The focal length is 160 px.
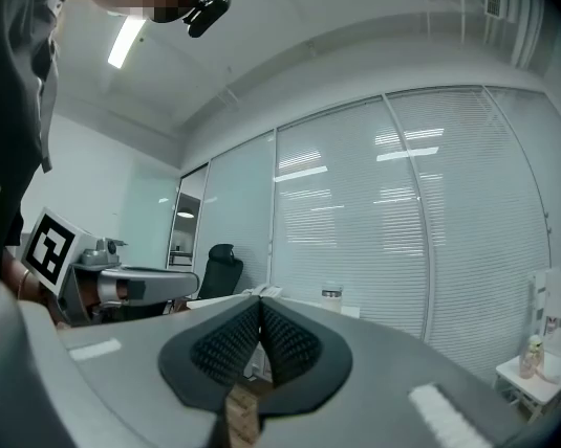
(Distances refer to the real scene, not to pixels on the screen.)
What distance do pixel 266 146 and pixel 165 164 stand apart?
2.03m

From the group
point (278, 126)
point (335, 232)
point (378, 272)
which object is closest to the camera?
point (378, 272)

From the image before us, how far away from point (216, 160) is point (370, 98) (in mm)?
1947

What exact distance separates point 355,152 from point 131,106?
3526 mm

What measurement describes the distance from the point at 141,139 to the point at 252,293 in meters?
3.00

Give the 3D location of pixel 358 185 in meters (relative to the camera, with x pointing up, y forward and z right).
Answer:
(0.270, 1.077, 0.561)

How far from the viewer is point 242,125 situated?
6.135 ft

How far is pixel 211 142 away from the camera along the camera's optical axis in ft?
7.15

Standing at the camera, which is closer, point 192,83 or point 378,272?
point 378,272

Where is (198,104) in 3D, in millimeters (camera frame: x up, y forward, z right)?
(2085, 2084, -1358)

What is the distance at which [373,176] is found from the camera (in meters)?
1.03

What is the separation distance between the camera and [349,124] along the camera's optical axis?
1188 mm

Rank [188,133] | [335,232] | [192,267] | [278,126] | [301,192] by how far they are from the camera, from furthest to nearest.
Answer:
[188,133] → [192,267] → [278,126] → [301,192] → [335,232]

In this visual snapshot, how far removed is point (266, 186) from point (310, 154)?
49.8cm

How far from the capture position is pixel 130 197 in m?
1.75

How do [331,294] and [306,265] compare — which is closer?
[331,294]

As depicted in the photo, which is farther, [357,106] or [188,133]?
[188,133]

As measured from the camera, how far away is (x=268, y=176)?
4.864ft

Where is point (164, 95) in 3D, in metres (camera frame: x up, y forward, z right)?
(2.258, 1.816, -1.960)

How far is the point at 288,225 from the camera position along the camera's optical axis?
1279 millimetres

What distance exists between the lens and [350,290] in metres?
0.96

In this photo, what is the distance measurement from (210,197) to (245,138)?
867 mm

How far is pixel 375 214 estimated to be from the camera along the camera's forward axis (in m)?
0.99
